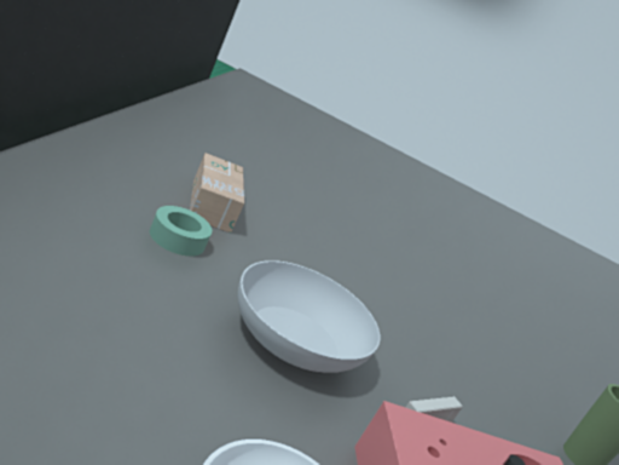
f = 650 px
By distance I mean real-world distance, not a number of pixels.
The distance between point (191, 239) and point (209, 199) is 72mm.
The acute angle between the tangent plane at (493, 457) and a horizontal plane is 0°.
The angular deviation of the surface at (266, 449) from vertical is 14°.
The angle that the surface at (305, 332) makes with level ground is 0°.
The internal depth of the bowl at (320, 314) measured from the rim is 31mm.
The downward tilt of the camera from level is 23°.
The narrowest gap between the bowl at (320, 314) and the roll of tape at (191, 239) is 61mm.
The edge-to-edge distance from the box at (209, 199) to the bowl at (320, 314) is 95mm.
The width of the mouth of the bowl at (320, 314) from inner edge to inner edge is 118mm.
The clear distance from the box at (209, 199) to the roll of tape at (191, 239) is 21mm.
